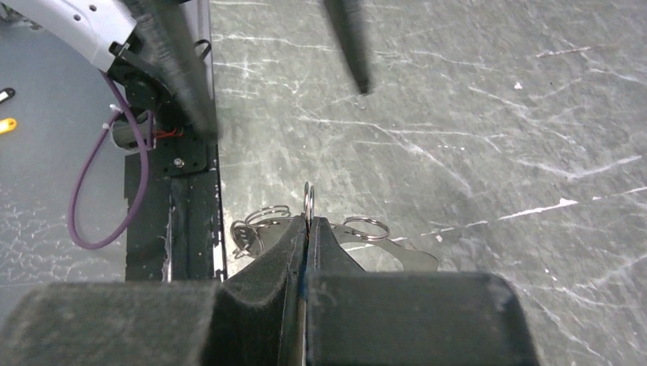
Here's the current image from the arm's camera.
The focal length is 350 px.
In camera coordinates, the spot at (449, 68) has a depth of 50.7 cm.
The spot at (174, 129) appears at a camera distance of 47.9 cm.
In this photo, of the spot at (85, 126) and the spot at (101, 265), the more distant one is the spot at (85, 126).
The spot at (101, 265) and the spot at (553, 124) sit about 60.6 cm from each other.
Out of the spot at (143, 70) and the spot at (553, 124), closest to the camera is the spot at (143, 70).
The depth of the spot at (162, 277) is 40.9 cm.
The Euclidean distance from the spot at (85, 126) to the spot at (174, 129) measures 14.7 cm.
